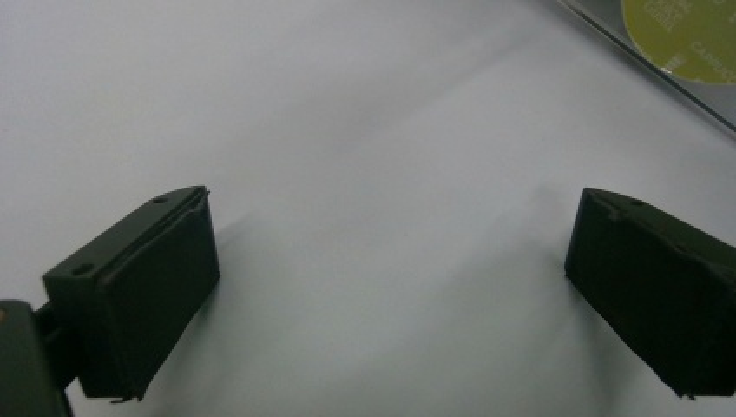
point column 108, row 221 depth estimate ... 3.9 inches
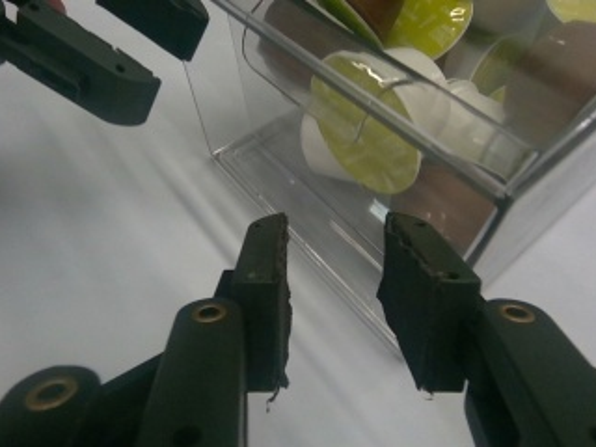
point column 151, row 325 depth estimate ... 7.2 inches
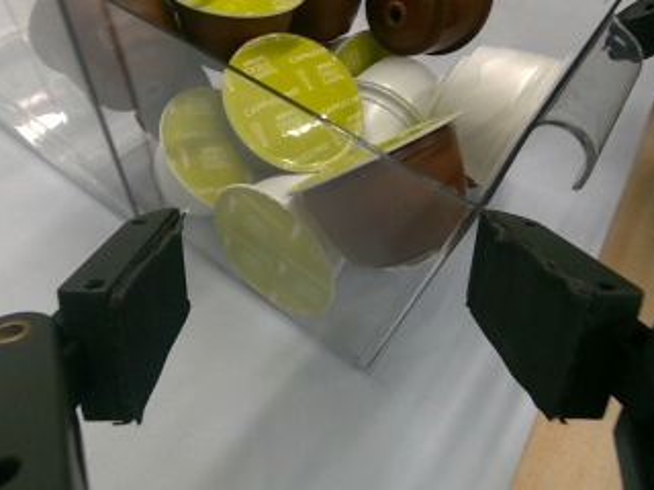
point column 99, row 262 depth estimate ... 3.0 inches
